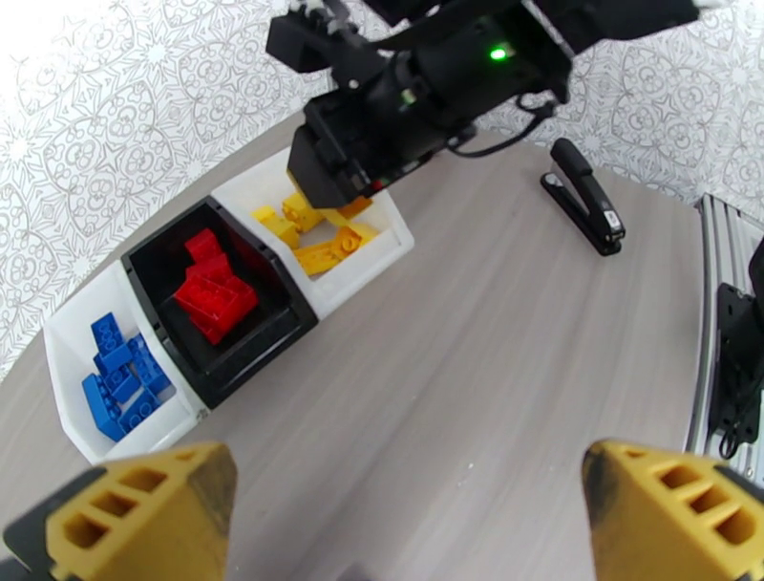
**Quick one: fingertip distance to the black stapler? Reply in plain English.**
Straight-line range from the fingertips to the black stapler: 400 millimeters.

